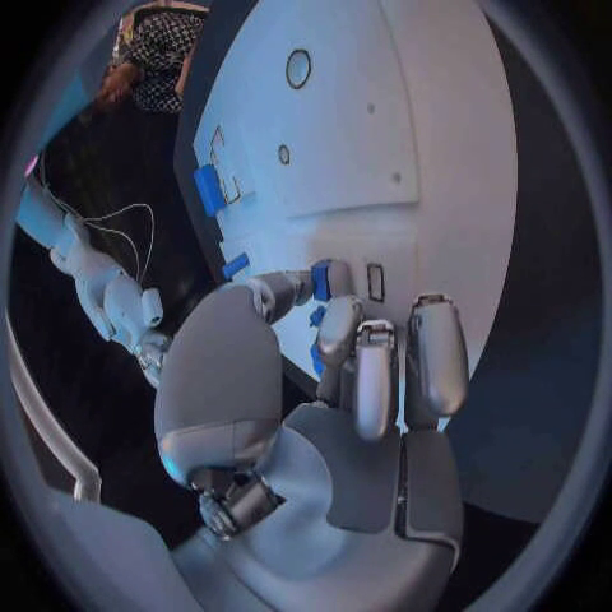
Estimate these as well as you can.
1. Are the camera and point (455, 284) separated by more than 0.04 m?
yep
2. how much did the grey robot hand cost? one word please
unknown
3. Check which of point (290, 231) and point (435, 255) is farther from the camera.
point (290, 231)
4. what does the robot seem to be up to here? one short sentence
it seems to be handling small blue pieces on a white board with outlined shapes.
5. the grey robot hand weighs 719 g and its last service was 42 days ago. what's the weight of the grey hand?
it's 719 g
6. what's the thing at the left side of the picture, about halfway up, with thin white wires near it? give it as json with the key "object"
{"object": "robot arm"}
7. what is distance between the task board seen at (421, 153) and point (455, 284)
In metres, please.
0.060 m
